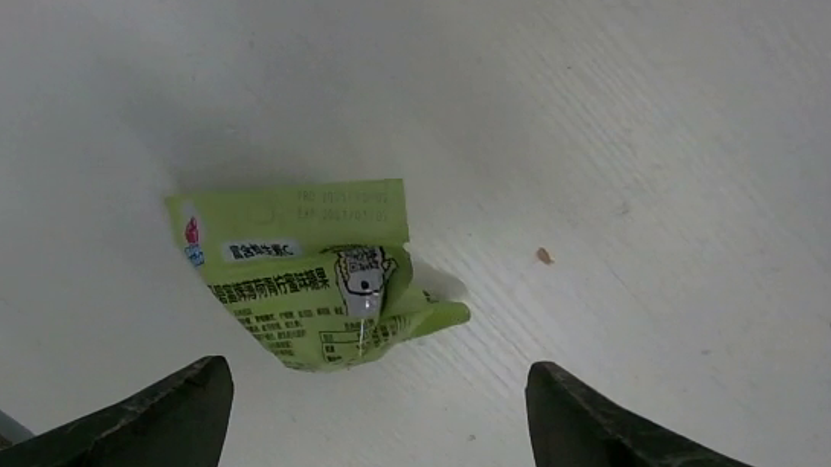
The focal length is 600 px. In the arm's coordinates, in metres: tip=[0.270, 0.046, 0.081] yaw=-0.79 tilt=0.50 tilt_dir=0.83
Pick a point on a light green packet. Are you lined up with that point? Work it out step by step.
Light green packet: pixel (308, 263)
Going straight down, the gripper lands at: (382, 321)
Error right in the image ≈ -0.022 m
Error up in the image ≈ 0.016 m
Image right, in the arm's axes = (cos(yaw), sin(yaw)) = (cos(-0.79), sin(-0.79)) = (0.704, -0.710)
Image up, in the arm's axes = (-sin(yaw), cos(yaw)) = (0.710, 0.704)
Move = error right * image right + error up * image up = -0.022 * (0.704, -0.710) + 0.016 * (0.710, 0.704) = (-0.004, 0.027) m
New position = tip + move = (0.270, 0.046) + (-0.004, 0.027) = (0.266, 0.073) m
Length of the move = sqrt((-0.004)^2 + 0.027^2) = 0.027 m
Lined up (within 0.02 m)? 0.027 >= 0.02, so no
